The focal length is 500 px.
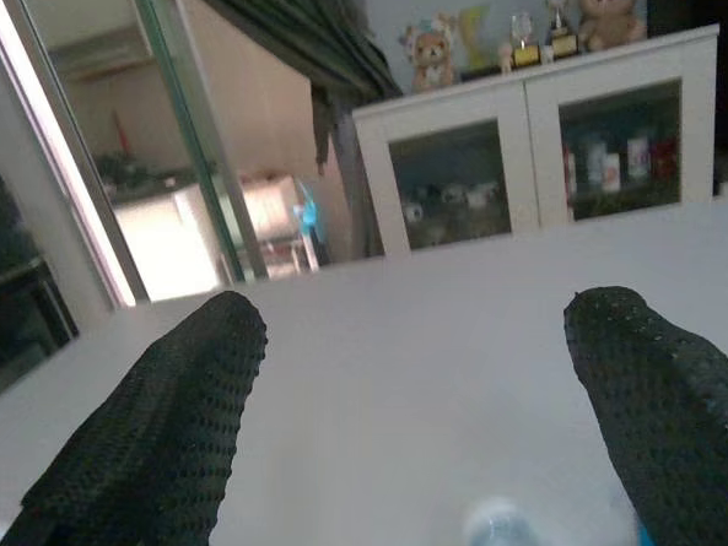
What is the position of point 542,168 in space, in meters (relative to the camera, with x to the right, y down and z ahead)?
(0.354, -0.207, 0.982)

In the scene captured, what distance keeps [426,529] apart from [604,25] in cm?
115.9

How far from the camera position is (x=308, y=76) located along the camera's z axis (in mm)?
1170

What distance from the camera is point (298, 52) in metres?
1.15

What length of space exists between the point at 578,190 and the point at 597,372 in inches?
40.14

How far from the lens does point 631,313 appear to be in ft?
0.27

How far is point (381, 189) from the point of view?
1019mm

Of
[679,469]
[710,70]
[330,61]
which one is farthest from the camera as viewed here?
[330,61]

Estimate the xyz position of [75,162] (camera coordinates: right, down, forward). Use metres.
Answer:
(-0.719, -0.275, 1.252)

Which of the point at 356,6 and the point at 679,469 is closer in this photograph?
the point at 679,469

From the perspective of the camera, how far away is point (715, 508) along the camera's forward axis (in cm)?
5.9

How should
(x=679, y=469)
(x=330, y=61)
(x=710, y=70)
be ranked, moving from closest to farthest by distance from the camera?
(x=679, y=469) → (x=710, y=70) → (x=330, y=61)

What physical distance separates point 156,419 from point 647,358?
0.07 m

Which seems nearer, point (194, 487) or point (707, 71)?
point (194, 487)

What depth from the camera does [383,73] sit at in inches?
46.07

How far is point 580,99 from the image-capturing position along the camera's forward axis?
3.057 feet

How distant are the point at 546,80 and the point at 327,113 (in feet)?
1.75

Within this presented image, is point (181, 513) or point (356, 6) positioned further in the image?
point (356, 6)

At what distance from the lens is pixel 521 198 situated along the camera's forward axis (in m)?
1.01

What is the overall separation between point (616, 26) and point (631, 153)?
0.30m

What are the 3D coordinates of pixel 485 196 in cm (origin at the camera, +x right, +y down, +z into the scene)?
(25.4, -15.8, 103.7)

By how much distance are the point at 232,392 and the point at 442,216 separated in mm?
1005

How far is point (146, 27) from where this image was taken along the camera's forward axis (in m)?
1.19
